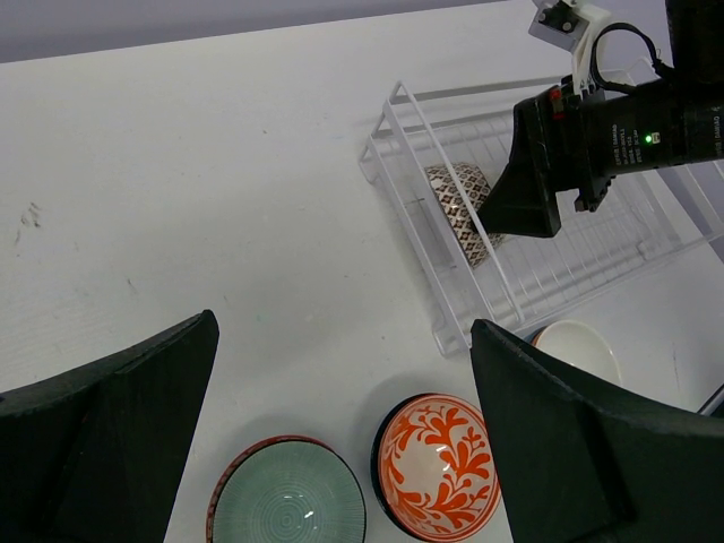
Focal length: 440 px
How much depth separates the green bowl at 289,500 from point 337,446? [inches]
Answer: Something like 2.7 inches.
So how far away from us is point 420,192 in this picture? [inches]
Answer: I'd say 21.8 inches.
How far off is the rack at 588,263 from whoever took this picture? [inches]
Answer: Approximately 24.0 inches.
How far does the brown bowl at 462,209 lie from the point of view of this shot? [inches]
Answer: 15.7 inches.
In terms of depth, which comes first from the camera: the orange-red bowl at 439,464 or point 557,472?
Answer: Looks like point 557,472.
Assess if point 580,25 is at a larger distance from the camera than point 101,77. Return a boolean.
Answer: false
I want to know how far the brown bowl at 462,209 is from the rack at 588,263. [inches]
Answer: 12.2 inches
